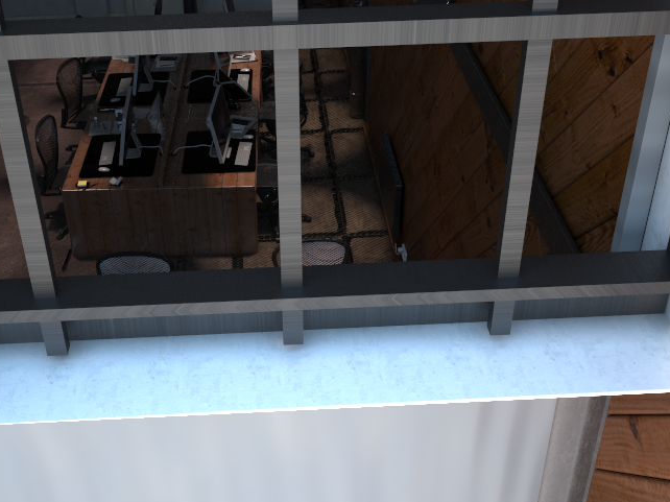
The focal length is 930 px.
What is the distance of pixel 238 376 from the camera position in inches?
106

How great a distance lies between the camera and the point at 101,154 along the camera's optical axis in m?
8.70

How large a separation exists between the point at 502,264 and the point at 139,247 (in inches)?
250

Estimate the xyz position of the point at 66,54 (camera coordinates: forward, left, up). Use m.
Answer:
(2.16, 0.64, 0.47)

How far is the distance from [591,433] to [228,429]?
54.4 inches

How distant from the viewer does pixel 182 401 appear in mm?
2608

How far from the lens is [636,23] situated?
2249mm

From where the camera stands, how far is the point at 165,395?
2.63 m

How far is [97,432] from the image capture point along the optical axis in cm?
338

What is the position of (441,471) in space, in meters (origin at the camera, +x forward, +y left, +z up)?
(3.65, -0.41, -0.86)

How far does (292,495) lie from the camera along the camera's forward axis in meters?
3.66

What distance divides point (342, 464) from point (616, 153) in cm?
154

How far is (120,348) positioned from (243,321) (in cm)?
38

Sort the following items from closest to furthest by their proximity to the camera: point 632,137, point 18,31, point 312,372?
point 18,31 → point 312,372 → point 632,137

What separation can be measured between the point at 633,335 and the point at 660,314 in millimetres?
148

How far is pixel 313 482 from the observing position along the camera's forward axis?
363 cm

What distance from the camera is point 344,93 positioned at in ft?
38.0

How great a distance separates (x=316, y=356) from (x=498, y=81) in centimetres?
258

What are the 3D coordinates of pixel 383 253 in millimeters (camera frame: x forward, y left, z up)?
(8722, -452, -19)

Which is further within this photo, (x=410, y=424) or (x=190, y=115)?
(x=190, y=115)

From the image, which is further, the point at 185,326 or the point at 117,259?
the point at 117,259

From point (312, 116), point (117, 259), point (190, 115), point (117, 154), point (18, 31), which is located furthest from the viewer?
point (312, 116)

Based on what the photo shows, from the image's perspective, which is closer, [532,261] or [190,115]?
[532,261]
